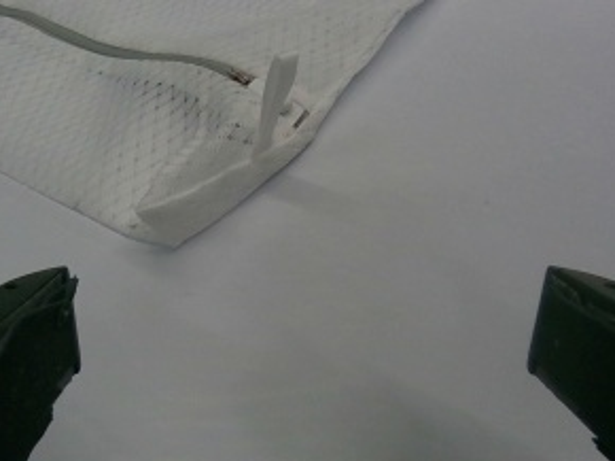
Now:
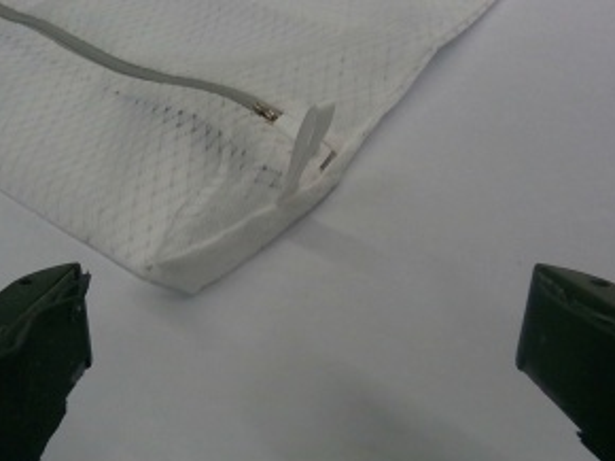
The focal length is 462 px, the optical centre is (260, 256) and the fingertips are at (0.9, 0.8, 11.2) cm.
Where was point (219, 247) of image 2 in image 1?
[198, 198]
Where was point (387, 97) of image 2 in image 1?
[357, 58]
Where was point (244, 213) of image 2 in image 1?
[221, 167]
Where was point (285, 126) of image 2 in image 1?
[258, 88]
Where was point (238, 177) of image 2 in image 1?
[214, 136]
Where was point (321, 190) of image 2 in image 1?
[295, 146]
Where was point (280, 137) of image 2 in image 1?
[254, 98]
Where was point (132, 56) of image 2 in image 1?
[114, 39]
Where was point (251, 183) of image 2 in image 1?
[225, 139]
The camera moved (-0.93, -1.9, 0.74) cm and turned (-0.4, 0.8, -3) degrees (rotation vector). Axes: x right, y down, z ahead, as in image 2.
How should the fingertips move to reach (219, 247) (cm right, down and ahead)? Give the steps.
Same point in image 1: (198, 198)
Lens distortion: small
Without the rotation = (198, 198) rotated by (0.4, -0.8, 3) degrees = (195, 191)
Disparity in y = 191 - 247 = -56 px
Pixels from centre = 191 - 256 = -65 px
Depth = (focal length * move down - pixels from centre * move ahead) / disparity = (462 * (-1.9) - (-65) * 0.74) / (-56) = (-877.8 - (-48.1)) / (-56) = -829.7 / (-56) = 14.8 cm
Right of the camera = (x - centre x) * depth / focal length = (219 - 260) * 14.8 / 462 = -1.3 cm
Down from the camera = (y - centre y) * depth / focal length = (247 - 256) * 14.8 / 462 = -0.3 cm
From the fingertips = (right, down, depth) - fingertips = (-1.3, -0.3, 14.8) - (0.9, 0.8, 11.2) = (-2.2, -1.1, 3.6) cm
Between the fingers? no
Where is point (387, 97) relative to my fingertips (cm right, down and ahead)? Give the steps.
Same point in image 1: (357, 58)
Lens distortion: small
Without the rotation = (357, 58) rotated by (0.4, -0.8, 3) degrees = (361, 60)
Disparity in y = 60 - 97 = -37 px
Pixels from centre = 60 - 256 = -196 px
Depth = (focal length * move down - pixels from centre * move ahead) / disparity = (462 * (-1.9) - (-196) * 0.74) / (-37) = (-877.8 - (-145.04)) / (-37) = -732.76 / (-37) = 19.8 cm
Right of the camera = (x - centre x) * depth / focal length = (387 - 260) * 19.8 / 462 = 5.4 cm
Down from the camera = (y - centre y) * depth / focal length = (97 - 256) * 19.8 / 462 = -6.8 cm
From the fingertips = (right, down, depth) - fingertips = (5.4, -6.8, 19.8) - (0.9, 0.8, 11.2) = (4.5, -7.6, 8.6) cm
Between the fingers? no
